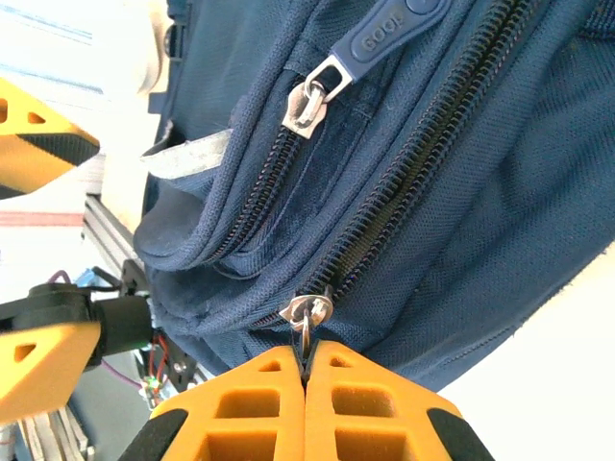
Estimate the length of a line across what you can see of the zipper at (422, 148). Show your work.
True size ≈ 1.3 cm
Edge pixels: (408, 138), (443, 162)
Size in pixels = √((443 − 408)² + (162 − 138)²) = 42 px
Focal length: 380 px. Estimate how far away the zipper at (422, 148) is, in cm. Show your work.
Distance = focal length × true size ÷ size in pixels = 380 × 1.3 ÷ 42 = 11.8 cm
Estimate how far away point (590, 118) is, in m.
0.124
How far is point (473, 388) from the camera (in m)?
0.199
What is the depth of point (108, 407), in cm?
59.2
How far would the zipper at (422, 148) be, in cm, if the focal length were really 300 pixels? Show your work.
Distance = focal length × true size ÷ size in pixels = 300 × 1.3 ÷ 42 = 9.3 cm
